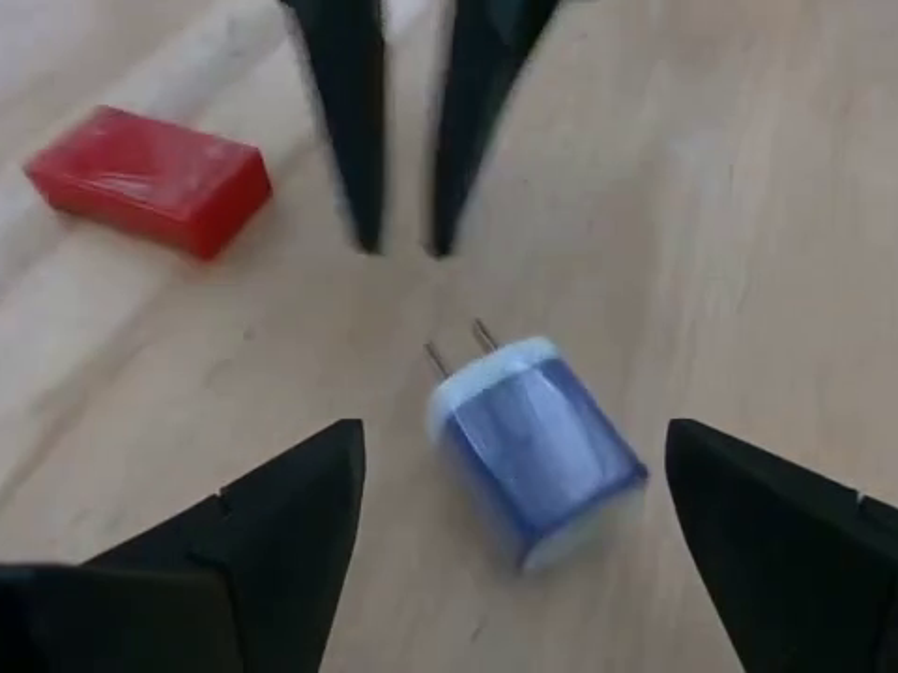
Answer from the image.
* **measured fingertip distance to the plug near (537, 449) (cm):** 0.4
